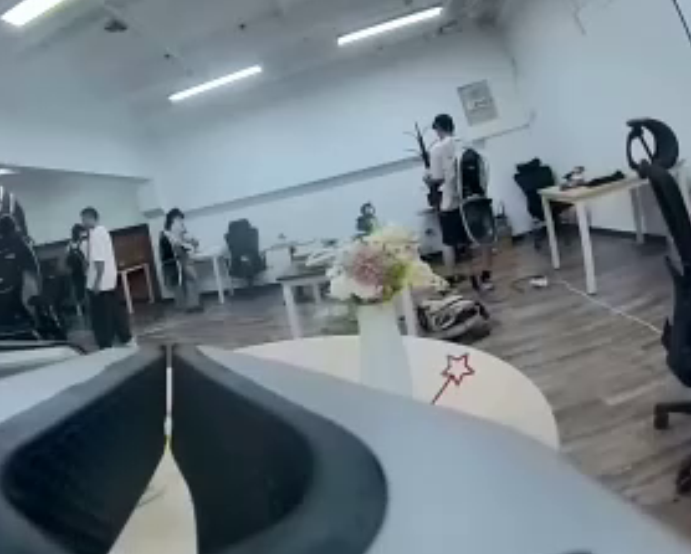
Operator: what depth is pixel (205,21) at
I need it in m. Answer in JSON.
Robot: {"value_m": 3.179}
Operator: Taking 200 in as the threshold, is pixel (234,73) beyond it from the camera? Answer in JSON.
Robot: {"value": false}
